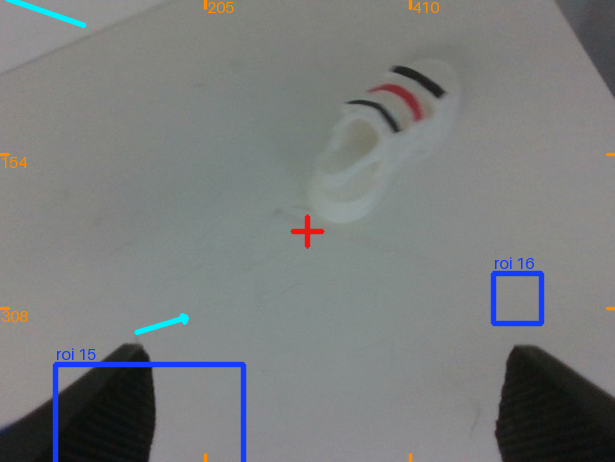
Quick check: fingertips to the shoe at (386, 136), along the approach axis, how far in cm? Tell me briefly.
24.5 cm more.
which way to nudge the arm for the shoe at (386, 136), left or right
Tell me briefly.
For the shoe at (386, 136), it's right.
